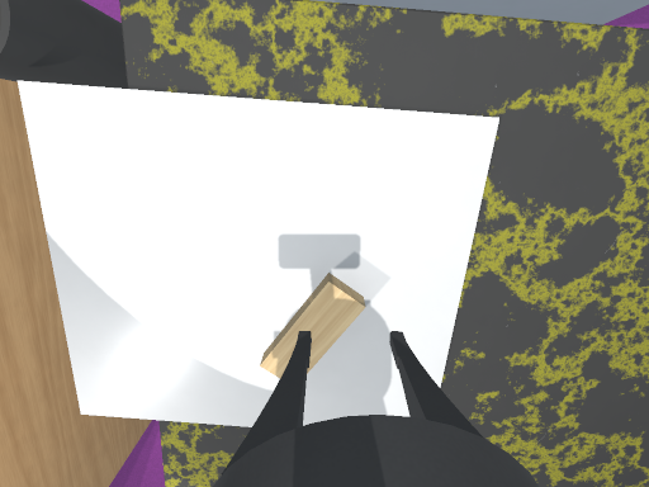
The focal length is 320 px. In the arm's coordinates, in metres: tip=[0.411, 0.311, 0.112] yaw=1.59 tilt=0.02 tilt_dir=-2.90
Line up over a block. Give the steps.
Block: at (320, 318)
Going straight down, the gripper lands at: (342, 251)
Offset right in the image ≈ -0.019 m
Offset up in the image ≈ -0.057 m
Image right, in the arm's axes = (cos(yaw), sin(yaw)) = (cos(1.59), sin(1.59)) = (-0.019, 1.000)
Image up, in the arm's axes = (-sin(yaw), cos(yaw)) = (-1.000, -0.019)
Move = offset right × image right + offset up × image up = -0.019 × (-0.019, 1.000) + (-0.057) × (-1.000, -0.019) = (0.057, -0.018) m
New position = tip + move = (0.411, 0.311) + (0.057, -0.018) = (0.468, 0.293) m
Length of the move = √(0.057² + (-0.018)²) = 0.060 m
Lined up before the move (within 0.02 m)? 0.060 ≥ 0.02, so no
